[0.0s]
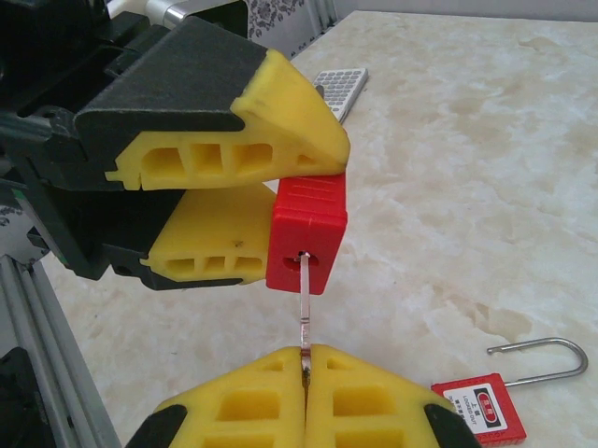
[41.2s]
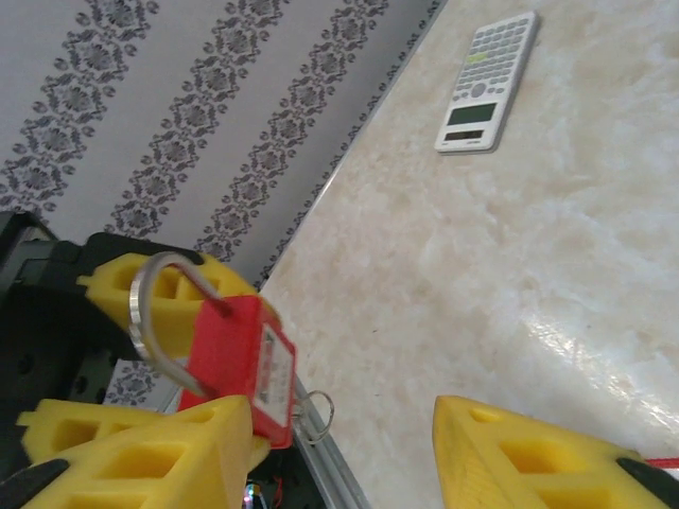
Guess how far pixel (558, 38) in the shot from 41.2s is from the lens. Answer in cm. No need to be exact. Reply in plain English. Its depth is about 44 cm.
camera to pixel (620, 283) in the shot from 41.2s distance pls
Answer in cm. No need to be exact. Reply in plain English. I'd say 32 cm.
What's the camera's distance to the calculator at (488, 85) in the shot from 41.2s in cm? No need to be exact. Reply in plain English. Looks like 47 cm.
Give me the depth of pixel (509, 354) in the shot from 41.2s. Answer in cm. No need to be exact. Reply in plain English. Roughly 36 cm from the viewpoint.
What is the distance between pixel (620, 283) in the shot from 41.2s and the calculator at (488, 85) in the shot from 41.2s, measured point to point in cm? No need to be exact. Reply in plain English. approx 27 cm
